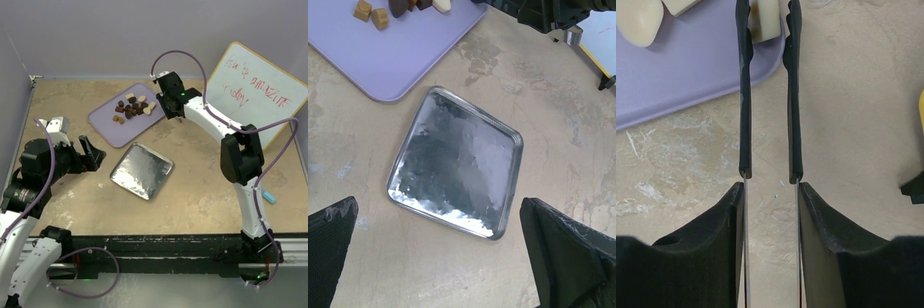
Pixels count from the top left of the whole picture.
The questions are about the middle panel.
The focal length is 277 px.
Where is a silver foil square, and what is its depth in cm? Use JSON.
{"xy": [455, 163], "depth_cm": 40.7}
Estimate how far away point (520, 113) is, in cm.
49.4
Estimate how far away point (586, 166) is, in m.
0.537
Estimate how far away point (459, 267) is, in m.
0.380
